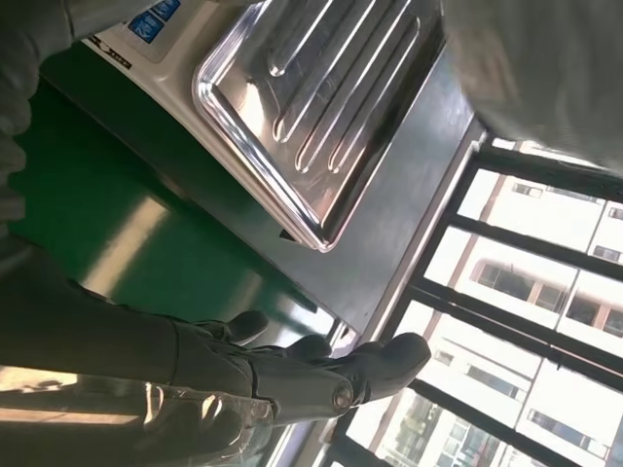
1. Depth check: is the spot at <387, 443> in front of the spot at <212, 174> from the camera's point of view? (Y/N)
N
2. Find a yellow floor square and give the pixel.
can't see any yellow floor square
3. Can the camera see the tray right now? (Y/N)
Y
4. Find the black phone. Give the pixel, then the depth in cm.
not in frame
